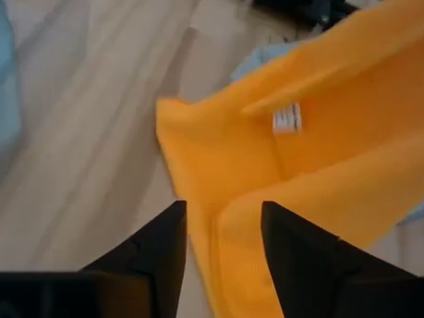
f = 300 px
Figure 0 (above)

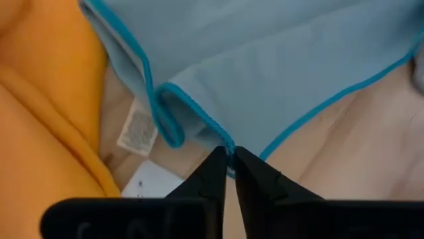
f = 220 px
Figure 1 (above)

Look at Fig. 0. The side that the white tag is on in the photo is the right.
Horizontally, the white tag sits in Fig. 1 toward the left.
